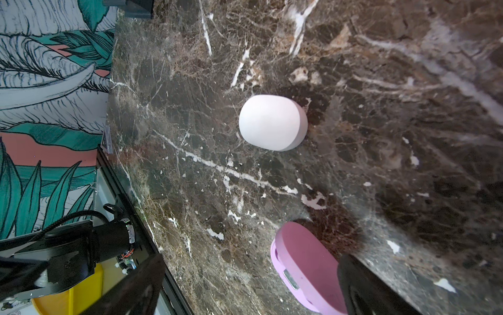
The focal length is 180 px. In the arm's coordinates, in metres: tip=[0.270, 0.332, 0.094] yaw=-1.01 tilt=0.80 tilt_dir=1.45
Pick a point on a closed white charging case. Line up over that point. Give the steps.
Closed white charging case: at (272, 122)
Where the gripper would land: (275, 244)
Offset right in the picture ≈ -0.013 m
Offset up in the picture ≈ 0.080 m
Picture right, in the arm's axes = (cos(yaw), sin(yaw)) = (cos(-1.01), sin(-1.01)) = (0.532, -0.847)
Picture up, in the arm's axes = (-sin(yaw), cos(yaw)) = (0.847, 0.532)
Move = offset right × picture right + offset up × picture up = -0.013 × (0.532, -0.847) + 0.080 × (0.847, 0.532) = (0.061, 0.054) m
Target = tip + move = (0.270, 0.332) + (0.061, 0.054) = (0.331, 0.386) m
Distance to move = √(0.061² + 0.054²) = 0.081 m
Already lined up (within 0.02 m)? 0.081 ≥ 0.02, so no
